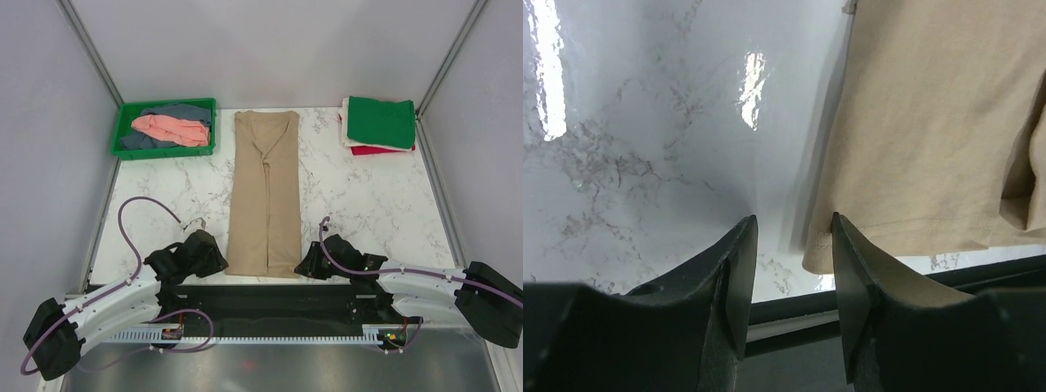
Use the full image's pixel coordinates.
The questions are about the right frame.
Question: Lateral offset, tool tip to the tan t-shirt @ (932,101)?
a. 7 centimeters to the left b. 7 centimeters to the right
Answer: b

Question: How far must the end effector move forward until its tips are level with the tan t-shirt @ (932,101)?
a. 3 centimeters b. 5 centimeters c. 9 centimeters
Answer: b

